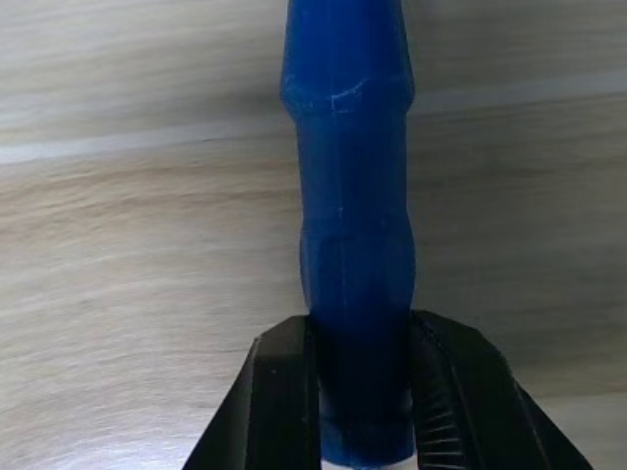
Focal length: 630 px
At what distance from the camera does the small blue-handled screwdriver at (348, 134) appear?
About 0.092 metres.

Which is farther out, the spot at (451, 396) or the spot at (446, 124)?
The spot at (446, 124), it's more distant.

Report the depth value at the spot at (499, 161).
Maybe 0.123 metres.

Give the depth of the spot at (537, 77) relative to the camera.
The depth is 0.125 metres.

How far away from the viewer does the spot at (145, 137) sit?
Roughly 0.123 metres from the viewpoint.

What distance separates the spot at (303, 391) from the camera?
It's about 0.072 metres away.

